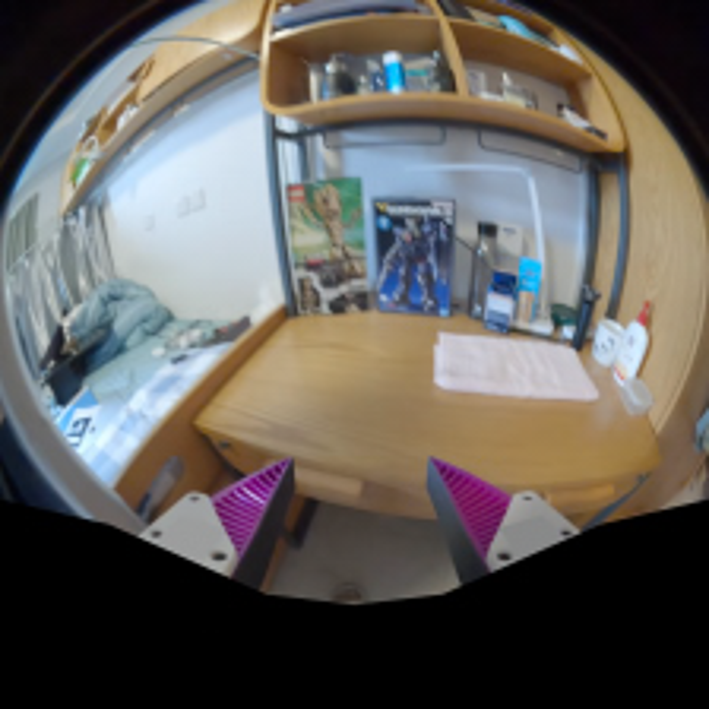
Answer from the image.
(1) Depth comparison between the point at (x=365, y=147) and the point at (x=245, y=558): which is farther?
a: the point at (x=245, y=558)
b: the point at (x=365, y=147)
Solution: b
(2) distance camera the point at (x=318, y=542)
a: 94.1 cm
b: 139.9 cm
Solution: a
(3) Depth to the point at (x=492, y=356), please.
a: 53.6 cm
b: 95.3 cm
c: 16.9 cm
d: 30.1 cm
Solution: a
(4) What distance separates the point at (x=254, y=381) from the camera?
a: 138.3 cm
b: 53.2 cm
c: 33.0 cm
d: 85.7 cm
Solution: b
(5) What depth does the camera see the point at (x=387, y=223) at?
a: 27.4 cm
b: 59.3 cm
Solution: b
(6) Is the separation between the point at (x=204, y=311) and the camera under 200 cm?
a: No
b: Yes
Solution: b
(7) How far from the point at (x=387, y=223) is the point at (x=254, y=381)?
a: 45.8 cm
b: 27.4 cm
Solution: a
